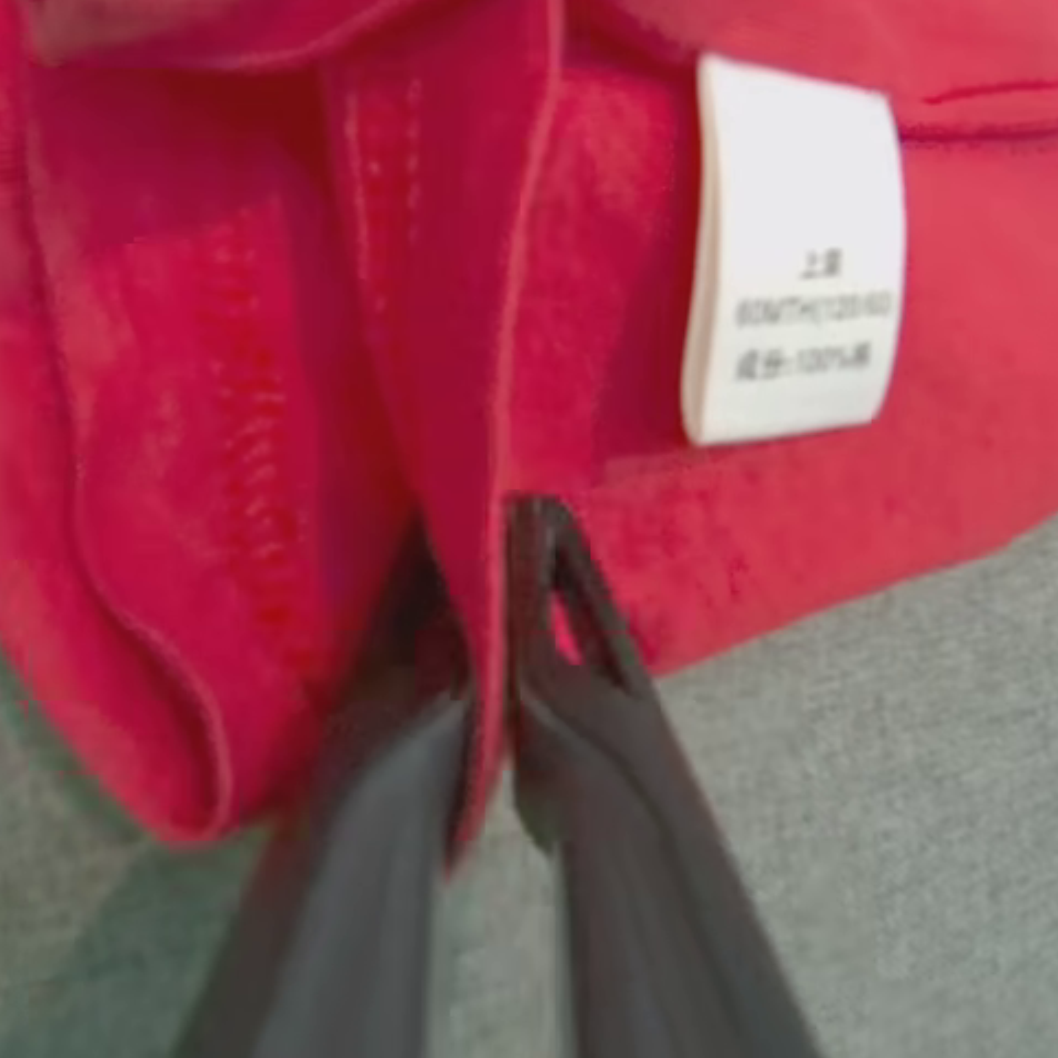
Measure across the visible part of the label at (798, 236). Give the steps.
Real span ~ 3.2 cm
Edge pixels: (788, 435), (806, 78)
Span in the image = sqrt((806 - 788)**2 + (435 - 78)**2) = 357 px
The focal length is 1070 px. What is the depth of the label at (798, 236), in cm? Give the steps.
Distance = focal length * real span / span in the image = 1070 * 3.2 / 357 = 9.6 cm
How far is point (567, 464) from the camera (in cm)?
9.8
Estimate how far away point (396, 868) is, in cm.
6.8
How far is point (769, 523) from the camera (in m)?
0.108
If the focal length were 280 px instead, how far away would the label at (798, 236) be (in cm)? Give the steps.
Distance = focal length * real span / span in the image = 280 * 3.2 / 357 = 2.5 cm
